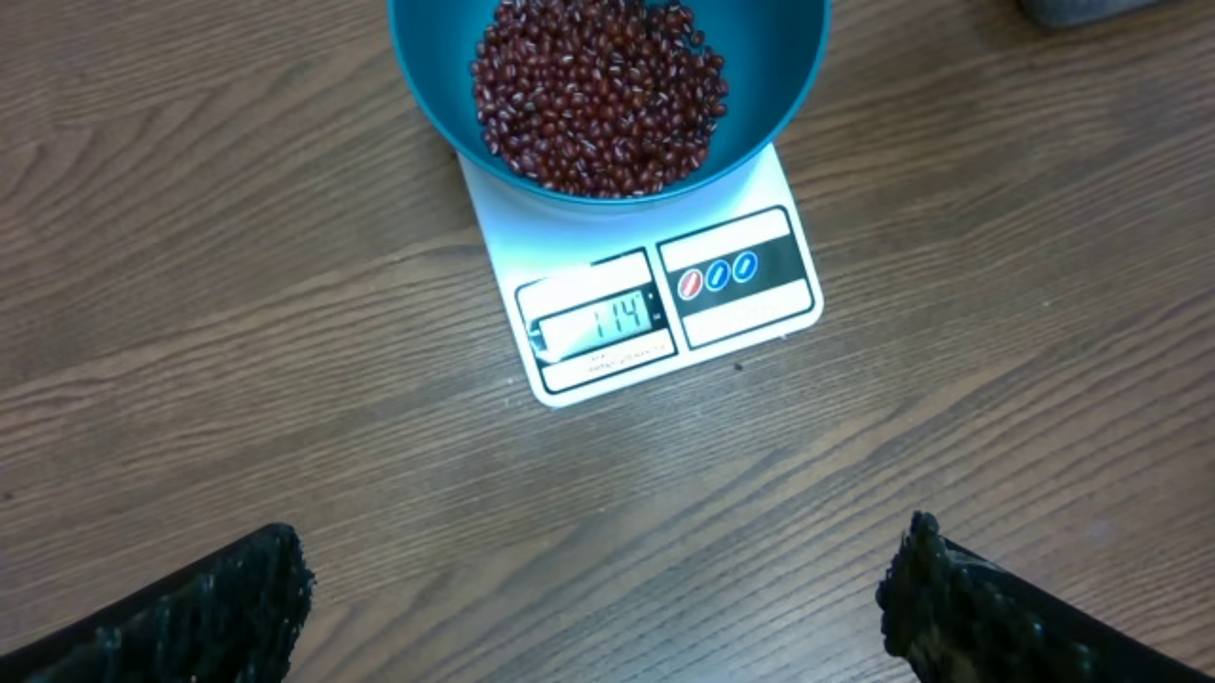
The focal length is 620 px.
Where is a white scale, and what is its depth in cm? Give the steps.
Position in the image: (648, 287)
Opposite edges: (500, 286), (792, 197)
Size in the image = √((792 - 500)² + (286 - 197)²) = 305 px
True size ≈ 15.2 cm
Distance from the camera = focal length × true size / size in the image = 620 × 15.2 / 305 = 30.9 cm
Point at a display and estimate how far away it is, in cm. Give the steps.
Position in the image: (600, 323)
Opposite edges: (546, 341), (647, 309)
Size in the image = √((647 - 546)² + (341 - 309)²) = 106 px
True size ≈ 5.2 cm
Distance from the camera = focal length × true size / size in the image = 620 × 5.2 / 106 = 30.4 cm
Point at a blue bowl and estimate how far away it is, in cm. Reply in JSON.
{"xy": [766, 35], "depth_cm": 27.6}
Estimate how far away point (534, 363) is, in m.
0.302
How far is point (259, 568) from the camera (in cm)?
8.4
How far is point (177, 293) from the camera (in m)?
0.318
